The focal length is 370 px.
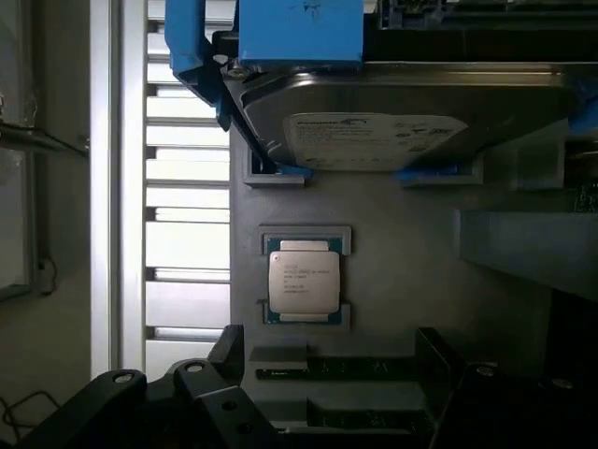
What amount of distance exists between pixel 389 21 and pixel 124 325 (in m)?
0.241

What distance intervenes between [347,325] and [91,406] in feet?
0.540

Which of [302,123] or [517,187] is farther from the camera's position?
[517,187]

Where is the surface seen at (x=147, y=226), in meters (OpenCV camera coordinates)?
(-0.100, -0.001, 0.242)

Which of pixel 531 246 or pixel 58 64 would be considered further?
pixel 58 64

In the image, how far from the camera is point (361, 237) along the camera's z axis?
0.762ft

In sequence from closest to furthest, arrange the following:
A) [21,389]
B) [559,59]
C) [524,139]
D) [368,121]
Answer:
[559,59] → [368,121] → [524,139] → [21,389]

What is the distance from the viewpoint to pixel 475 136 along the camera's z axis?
136 millimetres

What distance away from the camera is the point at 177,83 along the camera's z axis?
237 mm

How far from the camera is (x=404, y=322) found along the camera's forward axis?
0.235 meters

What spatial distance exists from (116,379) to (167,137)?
0.179m

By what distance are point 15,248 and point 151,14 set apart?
1.028 meters

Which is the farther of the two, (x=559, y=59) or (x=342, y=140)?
(x=342, y=140)

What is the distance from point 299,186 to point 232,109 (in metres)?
0.123

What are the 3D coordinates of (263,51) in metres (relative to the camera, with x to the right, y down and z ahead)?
(-0.007, -0.037, 0.076)

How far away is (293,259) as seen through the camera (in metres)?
0.221

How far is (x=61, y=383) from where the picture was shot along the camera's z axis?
1116 mm

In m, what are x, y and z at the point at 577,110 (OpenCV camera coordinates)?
(0.081, -0.034, 0.105)

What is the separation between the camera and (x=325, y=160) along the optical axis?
18.9 cm

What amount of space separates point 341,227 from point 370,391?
109 millimetres

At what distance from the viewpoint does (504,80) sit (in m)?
0.086

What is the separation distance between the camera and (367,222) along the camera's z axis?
23.2 centimetres

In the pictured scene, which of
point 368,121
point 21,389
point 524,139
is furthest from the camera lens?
point 21,389
